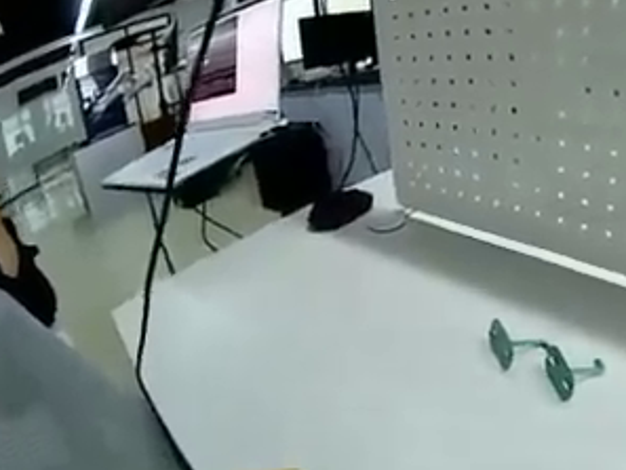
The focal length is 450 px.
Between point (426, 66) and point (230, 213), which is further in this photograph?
point (230, 213)

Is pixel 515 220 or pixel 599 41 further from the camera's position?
pixel 515 220

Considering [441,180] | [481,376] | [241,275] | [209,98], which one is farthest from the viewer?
[209,98]

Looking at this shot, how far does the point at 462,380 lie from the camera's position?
297 mm

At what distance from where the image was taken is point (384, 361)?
13.42 inches

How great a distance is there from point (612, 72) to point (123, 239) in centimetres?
353.1

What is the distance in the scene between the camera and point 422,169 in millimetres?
519

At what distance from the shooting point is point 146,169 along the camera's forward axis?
795mm

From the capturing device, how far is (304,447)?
0.283m

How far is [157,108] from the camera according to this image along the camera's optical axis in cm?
465.1

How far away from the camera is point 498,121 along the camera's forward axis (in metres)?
0.396

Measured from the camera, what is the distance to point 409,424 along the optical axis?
27.5cm

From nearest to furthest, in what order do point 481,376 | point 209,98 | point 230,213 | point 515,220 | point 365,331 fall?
1. point 481,376
2. point 365,331
3. point 515,220
4. point 209,98
5. point 230,213

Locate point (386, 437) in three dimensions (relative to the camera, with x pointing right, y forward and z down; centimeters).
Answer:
(4.3, 27.1, 13.3)

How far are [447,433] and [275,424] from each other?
12.7 cm

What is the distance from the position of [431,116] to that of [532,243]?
0.180 meters

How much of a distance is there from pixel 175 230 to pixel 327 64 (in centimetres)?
154.5

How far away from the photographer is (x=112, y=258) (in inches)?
119.04

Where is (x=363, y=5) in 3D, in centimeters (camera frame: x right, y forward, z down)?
(37.6, 443.4, -250.7)

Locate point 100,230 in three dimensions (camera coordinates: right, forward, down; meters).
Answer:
(-1.984, 3.753, -0.073)

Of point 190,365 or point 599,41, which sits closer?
point 599,41

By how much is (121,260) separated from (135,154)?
1.912 metres

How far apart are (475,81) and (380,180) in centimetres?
34.5
